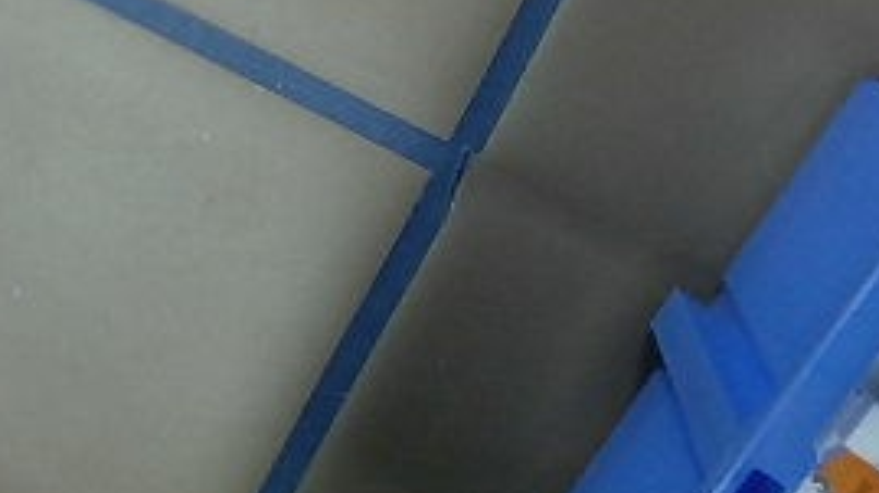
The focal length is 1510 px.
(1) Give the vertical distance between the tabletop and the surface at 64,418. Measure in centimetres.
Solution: 0.0 centimetres
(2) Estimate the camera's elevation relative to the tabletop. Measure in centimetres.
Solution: 43.4 centimetres
